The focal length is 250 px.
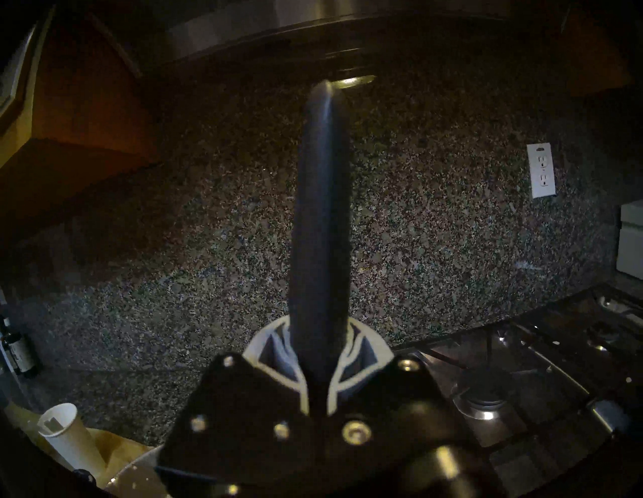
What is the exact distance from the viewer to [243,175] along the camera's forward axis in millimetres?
448

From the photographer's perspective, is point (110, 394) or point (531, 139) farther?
point (110, 394)

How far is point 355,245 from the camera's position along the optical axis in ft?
1.55

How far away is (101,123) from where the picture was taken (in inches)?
11.42

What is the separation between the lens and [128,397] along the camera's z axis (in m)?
0.45

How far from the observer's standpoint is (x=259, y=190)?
1.487ft

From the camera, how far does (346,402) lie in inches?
2.51

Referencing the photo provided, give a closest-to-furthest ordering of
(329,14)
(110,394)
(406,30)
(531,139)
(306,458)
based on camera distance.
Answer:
(306,458) → (329,14) → (406,30) → (531,139) → (110,394)

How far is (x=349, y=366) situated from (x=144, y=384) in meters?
0.64

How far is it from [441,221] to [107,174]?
2.153 feet

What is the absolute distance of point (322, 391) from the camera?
0.08 metres

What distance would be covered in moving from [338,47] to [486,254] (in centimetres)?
48.5

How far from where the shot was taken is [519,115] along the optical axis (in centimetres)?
41.4

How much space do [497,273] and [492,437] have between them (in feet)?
1.13

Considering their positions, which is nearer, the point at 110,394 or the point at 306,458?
the point at 306,458

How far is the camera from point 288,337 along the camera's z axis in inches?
3.59

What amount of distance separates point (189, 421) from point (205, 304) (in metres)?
0.49

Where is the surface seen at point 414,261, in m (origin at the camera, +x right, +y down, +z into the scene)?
(0.192, 0.029, 0.476)

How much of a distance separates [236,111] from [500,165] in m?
0.52

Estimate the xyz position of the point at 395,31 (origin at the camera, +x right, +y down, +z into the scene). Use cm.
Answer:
(13.8, -37.8, 36.8)

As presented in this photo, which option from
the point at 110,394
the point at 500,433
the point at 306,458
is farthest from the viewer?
the point at 110,394

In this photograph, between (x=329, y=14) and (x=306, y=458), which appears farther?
(x=329, y=14)

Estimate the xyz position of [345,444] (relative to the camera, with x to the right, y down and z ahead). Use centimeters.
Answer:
(0.6, 4.6, 5.1)
